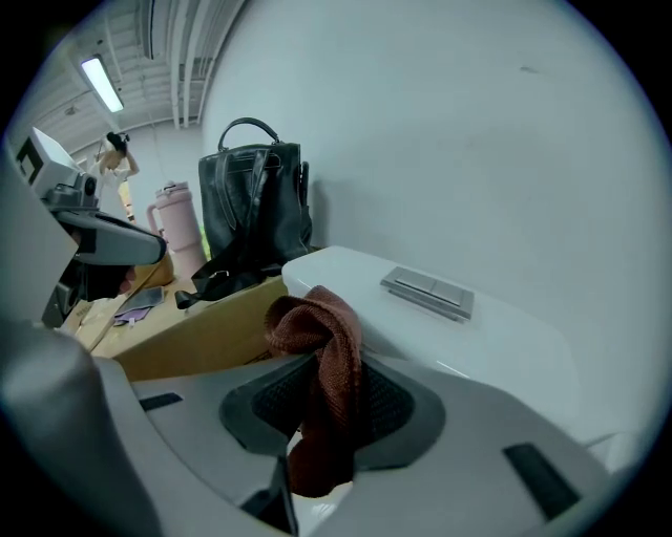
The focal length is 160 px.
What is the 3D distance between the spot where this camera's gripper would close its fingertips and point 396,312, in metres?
0.07

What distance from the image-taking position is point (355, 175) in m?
0.32

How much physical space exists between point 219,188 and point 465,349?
16.36 inches

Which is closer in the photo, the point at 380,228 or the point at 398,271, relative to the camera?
the point at 398,271

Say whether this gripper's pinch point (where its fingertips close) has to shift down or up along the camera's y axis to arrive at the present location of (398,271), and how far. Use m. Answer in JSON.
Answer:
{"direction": "up", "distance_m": 0.053}

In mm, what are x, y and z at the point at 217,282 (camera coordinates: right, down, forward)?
(-264, 26, 308)

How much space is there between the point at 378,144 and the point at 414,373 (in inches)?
13.90

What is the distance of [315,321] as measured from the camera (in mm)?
108

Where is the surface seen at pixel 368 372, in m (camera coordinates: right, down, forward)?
(0.019, 0.058, 0.081)

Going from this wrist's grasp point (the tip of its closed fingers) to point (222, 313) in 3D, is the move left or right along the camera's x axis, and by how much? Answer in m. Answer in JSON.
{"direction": "left", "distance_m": 0.216}

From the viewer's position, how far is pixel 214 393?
0.04m

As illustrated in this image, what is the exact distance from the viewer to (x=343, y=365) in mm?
85

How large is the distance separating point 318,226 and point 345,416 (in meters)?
0.45

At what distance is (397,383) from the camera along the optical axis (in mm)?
61

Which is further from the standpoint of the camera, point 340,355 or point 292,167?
point 292,167

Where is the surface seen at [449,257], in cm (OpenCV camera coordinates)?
(19.5, -2.3, 23.6)

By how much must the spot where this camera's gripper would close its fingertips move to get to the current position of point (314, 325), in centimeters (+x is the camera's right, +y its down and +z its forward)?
(-0.8, -1.4, 0.2)

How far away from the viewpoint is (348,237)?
0.39m

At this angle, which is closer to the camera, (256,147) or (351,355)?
(351,355)

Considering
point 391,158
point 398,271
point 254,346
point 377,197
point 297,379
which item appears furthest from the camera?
point 254,346

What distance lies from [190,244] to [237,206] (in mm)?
187

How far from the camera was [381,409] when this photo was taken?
0.07 m

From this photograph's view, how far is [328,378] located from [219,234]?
368 millimetres

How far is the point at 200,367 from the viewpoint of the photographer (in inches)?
9.85

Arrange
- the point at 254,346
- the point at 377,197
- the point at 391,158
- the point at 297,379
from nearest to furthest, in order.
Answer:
the point at 297,379, the point at 391,158, the point at 377,197, the point at 254,346

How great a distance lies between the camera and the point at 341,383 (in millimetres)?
80

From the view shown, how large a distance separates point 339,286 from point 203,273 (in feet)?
1.19
